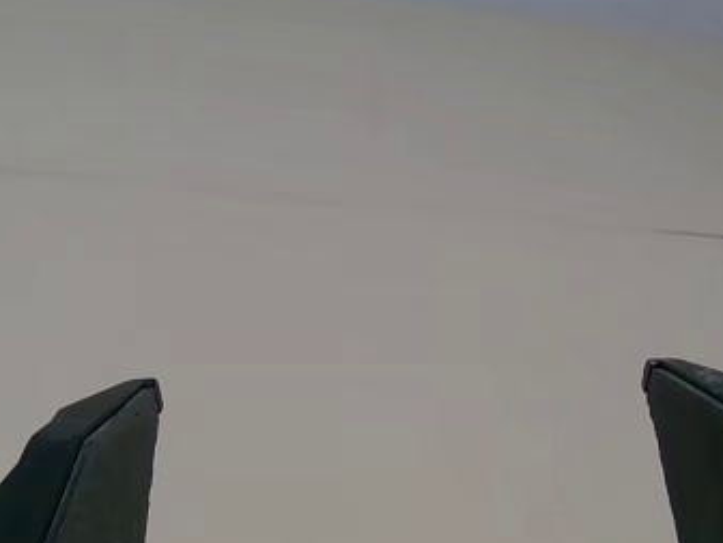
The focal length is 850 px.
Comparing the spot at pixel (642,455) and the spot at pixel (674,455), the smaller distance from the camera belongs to the spot at pixel (674,455).
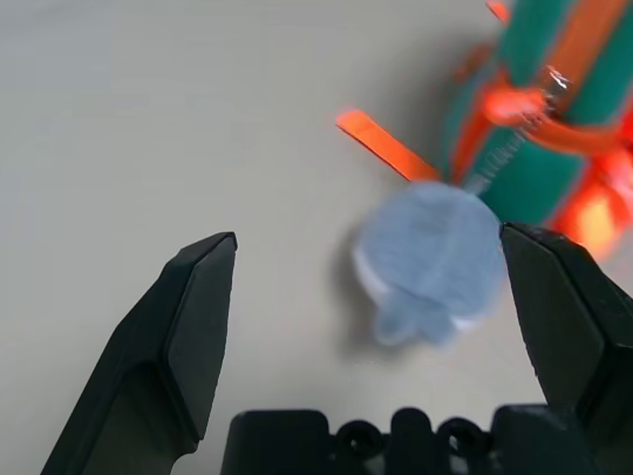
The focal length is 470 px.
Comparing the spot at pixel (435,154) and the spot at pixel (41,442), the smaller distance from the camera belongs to the spot at pixel (41,442).
